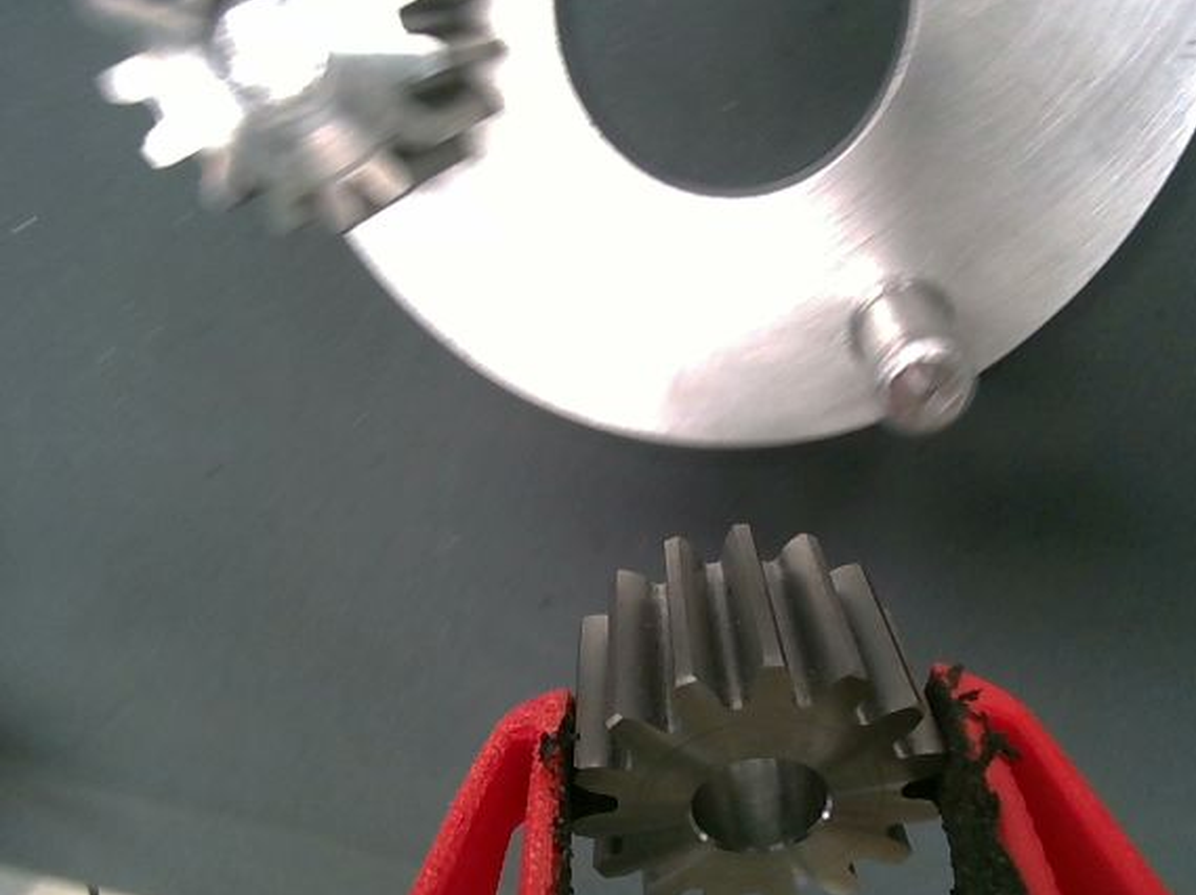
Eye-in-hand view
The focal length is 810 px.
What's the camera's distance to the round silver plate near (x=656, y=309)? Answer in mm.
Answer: 134
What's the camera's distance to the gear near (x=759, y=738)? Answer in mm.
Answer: 83
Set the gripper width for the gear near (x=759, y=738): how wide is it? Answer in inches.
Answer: 1.4
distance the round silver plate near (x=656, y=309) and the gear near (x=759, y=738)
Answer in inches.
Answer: 3.0
